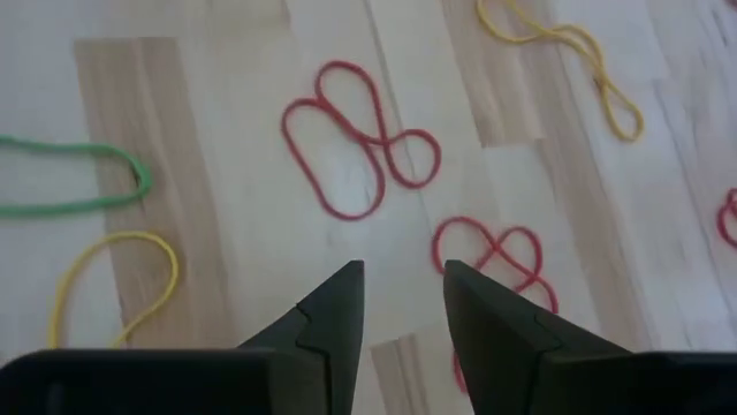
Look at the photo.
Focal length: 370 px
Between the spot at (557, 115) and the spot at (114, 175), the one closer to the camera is the spot at (114, 175).
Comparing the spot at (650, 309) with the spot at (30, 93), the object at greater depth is the spot at (650, 309).
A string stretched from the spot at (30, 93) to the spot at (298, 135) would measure 10.2 cm.
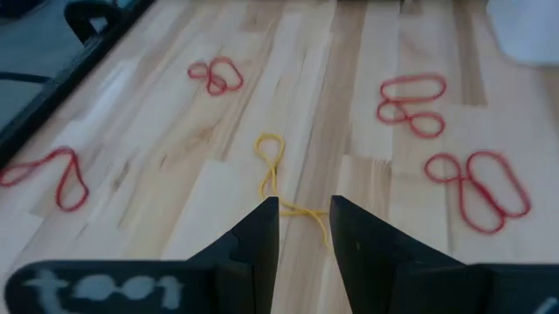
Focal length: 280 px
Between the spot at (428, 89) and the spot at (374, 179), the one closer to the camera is the spot at (374, 179).
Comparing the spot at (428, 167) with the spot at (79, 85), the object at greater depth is the spot at (79, 85).
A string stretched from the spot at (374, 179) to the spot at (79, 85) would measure 39.6 cm.
